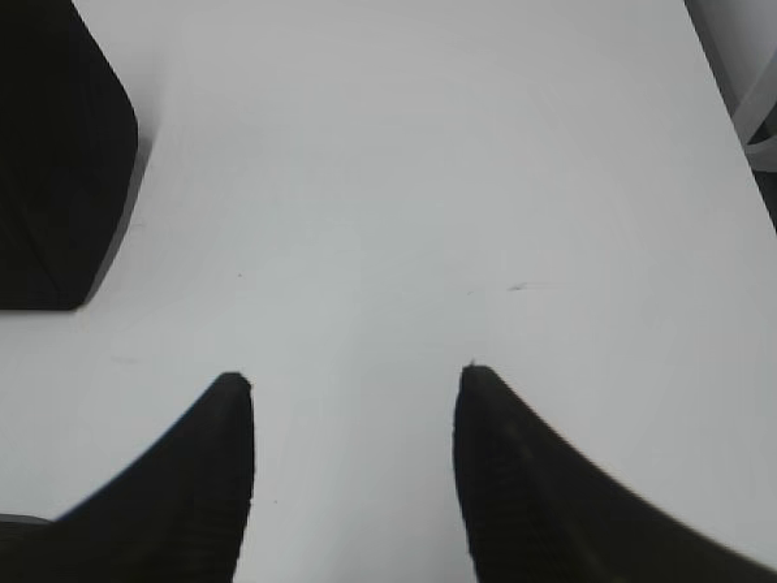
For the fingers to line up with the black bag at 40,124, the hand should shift 155 mm to the left.
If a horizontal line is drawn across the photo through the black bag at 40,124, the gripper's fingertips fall below it.
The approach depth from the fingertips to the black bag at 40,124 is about 235 mm.
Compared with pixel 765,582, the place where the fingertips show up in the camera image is higher.
